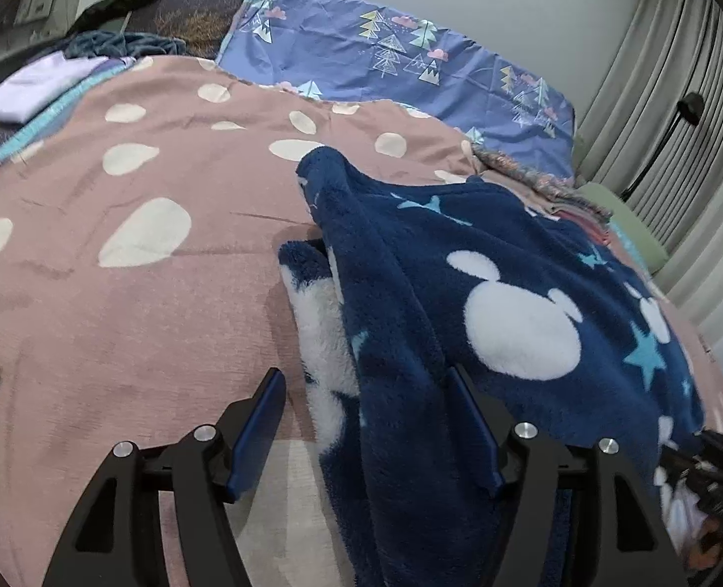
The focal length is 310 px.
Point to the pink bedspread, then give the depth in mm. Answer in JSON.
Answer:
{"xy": [121, 280], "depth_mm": 129}

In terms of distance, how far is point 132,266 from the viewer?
0.138 metres

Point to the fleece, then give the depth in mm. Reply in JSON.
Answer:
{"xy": [469, 290], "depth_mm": 138}

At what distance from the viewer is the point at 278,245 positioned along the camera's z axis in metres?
0.178

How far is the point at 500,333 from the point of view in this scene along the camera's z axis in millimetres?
124

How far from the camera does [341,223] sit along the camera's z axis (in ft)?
0.452

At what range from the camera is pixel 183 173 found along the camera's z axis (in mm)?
230

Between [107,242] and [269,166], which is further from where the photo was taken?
[269,166]

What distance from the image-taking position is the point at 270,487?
8.8cm

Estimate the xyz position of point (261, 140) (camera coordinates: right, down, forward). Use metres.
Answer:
(-0.118, -0.182, 0.317)

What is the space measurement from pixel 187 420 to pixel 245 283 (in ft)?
0.252

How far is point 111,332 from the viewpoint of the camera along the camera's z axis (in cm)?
10.7

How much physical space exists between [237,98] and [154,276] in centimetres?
51.1

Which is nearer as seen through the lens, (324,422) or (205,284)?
(324,422)

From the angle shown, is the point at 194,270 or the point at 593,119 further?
the point at 593,119

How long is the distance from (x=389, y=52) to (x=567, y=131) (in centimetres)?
89.2

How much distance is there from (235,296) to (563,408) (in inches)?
6.44

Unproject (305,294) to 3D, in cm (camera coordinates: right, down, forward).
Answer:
(-2.4, 0.0, 13.0)

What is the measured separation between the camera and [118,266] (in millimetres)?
135
